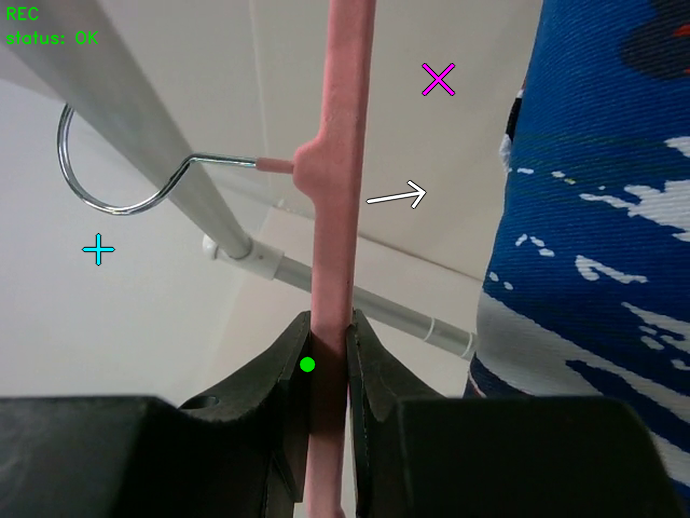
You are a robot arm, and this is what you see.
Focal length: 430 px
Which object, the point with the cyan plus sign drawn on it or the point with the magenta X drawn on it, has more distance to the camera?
point with the cyan plus sign drawn on it

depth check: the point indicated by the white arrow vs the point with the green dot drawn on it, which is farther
point indicated by the white arrow

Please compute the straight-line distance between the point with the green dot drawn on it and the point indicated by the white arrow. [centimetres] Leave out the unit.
56

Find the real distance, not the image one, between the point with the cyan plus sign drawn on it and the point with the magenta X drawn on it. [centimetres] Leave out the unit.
84

